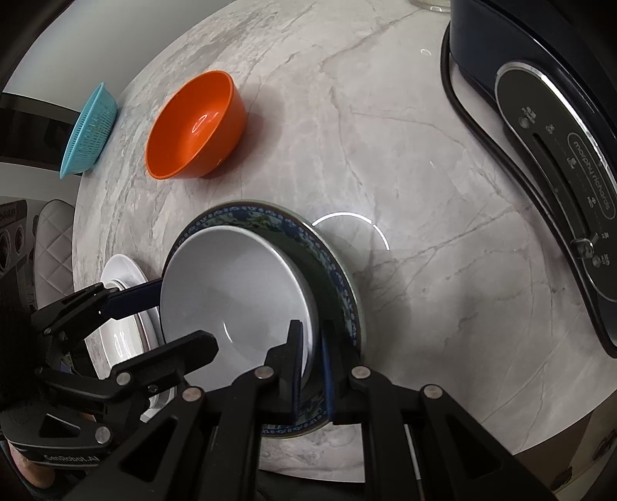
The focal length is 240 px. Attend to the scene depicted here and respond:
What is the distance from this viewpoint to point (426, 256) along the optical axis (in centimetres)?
14.0

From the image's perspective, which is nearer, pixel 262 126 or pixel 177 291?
pixel 177 291

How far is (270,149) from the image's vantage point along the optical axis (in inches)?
7.07

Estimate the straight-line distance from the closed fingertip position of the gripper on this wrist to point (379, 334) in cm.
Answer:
5.2

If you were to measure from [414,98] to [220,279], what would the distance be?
201mm

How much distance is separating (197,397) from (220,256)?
94 mm

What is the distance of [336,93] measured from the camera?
6.27 inches

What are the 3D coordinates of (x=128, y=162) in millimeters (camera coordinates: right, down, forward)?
(-297, -172, 274)

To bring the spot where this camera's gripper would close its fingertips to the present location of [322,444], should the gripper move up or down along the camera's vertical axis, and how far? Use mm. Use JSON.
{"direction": "down", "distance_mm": 118}

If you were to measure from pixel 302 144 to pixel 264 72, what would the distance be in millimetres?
120

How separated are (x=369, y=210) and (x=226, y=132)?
0.121 m

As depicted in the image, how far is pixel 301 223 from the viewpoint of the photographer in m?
0.113

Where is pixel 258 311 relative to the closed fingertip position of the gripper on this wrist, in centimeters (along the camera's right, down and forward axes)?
(-3.4, -0.8, 2.1)

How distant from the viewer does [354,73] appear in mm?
153

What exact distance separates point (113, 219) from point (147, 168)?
20.9 centimetres

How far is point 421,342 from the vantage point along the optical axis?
5.53 inches

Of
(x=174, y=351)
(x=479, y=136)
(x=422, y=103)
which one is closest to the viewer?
(x=174, y=351)

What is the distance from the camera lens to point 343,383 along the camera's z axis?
0.250ft

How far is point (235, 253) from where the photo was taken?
139 millimetres

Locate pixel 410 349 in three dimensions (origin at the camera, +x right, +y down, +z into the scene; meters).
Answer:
(0.068, 0.056, 0.143)

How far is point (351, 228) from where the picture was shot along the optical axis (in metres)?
0.157

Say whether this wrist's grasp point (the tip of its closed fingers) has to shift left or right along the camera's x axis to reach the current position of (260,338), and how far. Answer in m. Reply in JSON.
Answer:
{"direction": "left", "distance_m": 0.035}

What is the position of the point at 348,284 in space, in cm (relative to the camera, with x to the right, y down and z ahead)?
(1.8, 0.8, 10.5)

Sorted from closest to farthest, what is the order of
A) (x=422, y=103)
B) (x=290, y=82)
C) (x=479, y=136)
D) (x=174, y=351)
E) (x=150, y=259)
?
1. (x=174, y=351)
2. (x=479, y=136)
3. (x=422, y=103)
4. (x=290, y=82)
5. (x=150, y=259)

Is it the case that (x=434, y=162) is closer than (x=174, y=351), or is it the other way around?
(x=174, y=351)

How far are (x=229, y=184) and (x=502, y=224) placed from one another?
221mm
